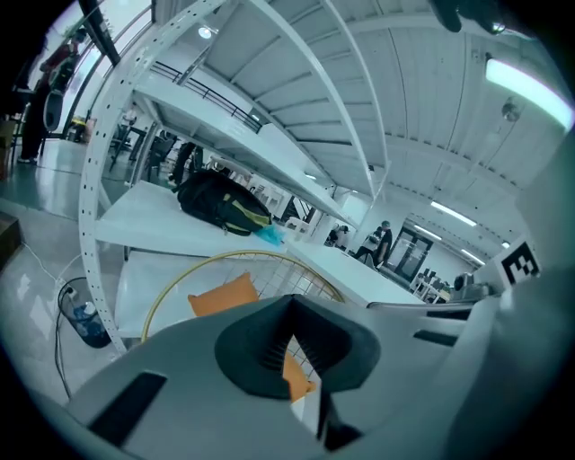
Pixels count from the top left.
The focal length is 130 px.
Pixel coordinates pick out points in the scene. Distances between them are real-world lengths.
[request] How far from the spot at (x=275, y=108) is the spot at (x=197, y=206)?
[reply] 804mm
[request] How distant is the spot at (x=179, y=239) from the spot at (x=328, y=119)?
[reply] 890mm
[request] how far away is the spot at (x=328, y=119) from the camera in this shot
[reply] 625mm
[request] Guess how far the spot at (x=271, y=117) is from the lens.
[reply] 819mm
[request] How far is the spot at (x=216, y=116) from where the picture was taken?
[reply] 251mm
